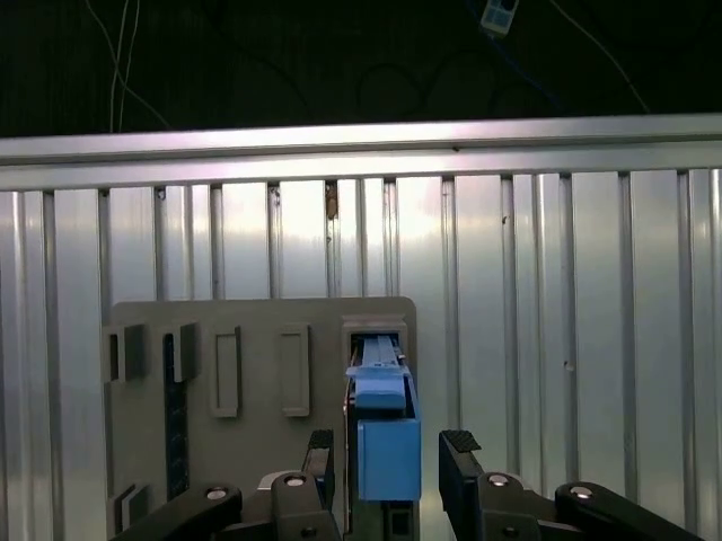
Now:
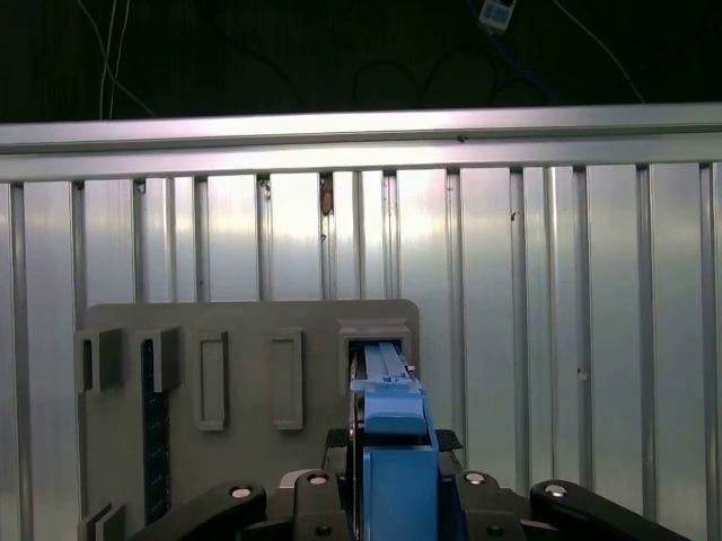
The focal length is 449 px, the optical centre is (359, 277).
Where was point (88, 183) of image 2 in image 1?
[113, 190]
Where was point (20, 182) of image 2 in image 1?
[51, 189]
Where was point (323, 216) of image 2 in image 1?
[328, 220]
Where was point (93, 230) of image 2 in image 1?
[117, 233]
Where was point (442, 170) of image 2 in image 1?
[438, 178]
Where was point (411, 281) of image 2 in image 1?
[409, 280]
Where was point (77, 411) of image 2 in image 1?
[103, 400]
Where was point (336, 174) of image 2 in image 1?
[340, 181]
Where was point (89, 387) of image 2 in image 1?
[115, 377]
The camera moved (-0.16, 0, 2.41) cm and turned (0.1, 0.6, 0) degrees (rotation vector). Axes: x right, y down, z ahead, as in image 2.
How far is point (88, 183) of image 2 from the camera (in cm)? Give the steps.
Same point in image 1: (113, 190)
Lens distortion: small
Without the rotation = (113, 190) rotated by (-0.1, -0.6, 0) degrees = (107, 190)
Disparity in x = 107 - 88 = 19 px
Pixels from centre = 107 - 359 = -252 px
Depth = (focal length × move right - pixels from centre × move ahead) / disparity = (449 × (-0.16) - (-252) × 2.41) / 19 = (-71.84 - (-607.32)) / 19 = 535.48 / 19 = 28.2 cm
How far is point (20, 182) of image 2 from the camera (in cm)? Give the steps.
Same point in image 1: (51, 189)
Lens distortion: small
Without the rotation = (51, 189) rotated by (-0.1, -0.6, 0) degrees = (44, 189)
Disparity in x = 44 - 20 = 24 px
Pixels from centre = 44 - 359 = -315 px
Depth = (focal length × move right - pixels from centre × move ahead) / disparity = (449 × (-0.16) - (-315) × 2.41) / 24 = (-71.84 - (-759.15)) / 24 = 687.31 / 24 = 28.6 cm
